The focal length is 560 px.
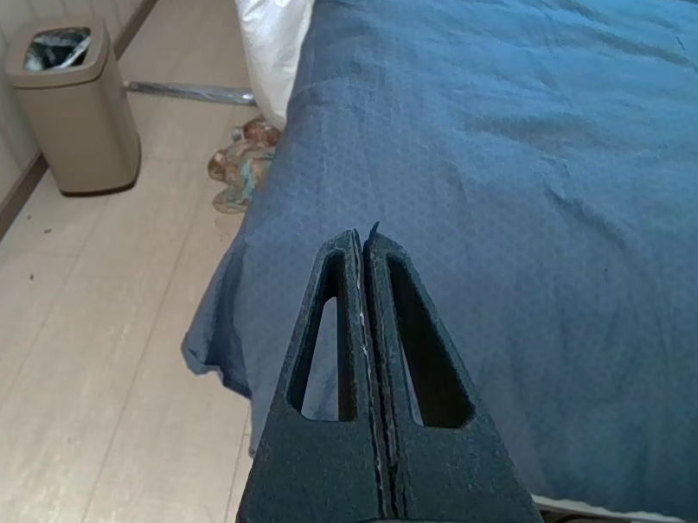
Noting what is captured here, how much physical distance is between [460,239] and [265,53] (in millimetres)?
668

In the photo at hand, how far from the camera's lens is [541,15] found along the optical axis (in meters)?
0.519

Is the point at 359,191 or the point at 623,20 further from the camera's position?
the point at 623,20

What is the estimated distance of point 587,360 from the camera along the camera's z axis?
38.2 cm

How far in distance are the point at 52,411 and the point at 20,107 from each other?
647mm

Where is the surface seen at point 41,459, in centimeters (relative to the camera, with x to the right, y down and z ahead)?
(-49.4, 31.7, 86.5)

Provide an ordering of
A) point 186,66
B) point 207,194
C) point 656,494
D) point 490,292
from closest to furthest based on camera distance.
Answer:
point 490,292 < point 656,494 < point 207,194 < point 186,66

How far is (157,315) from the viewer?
40.65 inches

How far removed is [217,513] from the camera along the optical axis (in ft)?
2.694

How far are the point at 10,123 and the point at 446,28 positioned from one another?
1.004 m

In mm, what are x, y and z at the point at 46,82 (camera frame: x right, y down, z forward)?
(-557, -330, 1000)

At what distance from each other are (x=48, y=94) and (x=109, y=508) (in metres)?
0.741

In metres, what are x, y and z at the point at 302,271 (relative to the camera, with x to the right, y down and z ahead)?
(-0.032, 0.006, 0.379)

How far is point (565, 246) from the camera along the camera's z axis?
368 mm

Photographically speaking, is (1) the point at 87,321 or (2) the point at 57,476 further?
(1) the point at 87,321

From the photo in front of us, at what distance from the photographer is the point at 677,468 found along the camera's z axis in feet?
1.431

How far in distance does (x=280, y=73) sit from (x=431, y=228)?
0.660 m

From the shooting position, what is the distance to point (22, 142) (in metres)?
1.159

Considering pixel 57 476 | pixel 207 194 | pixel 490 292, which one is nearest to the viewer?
pixel 490 292

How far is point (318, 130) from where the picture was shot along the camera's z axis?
1.349ft

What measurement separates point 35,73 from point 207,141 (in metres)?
0.409

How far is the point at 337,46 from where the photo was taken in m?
0.479

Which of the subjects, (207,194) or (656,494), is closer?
(656,494)
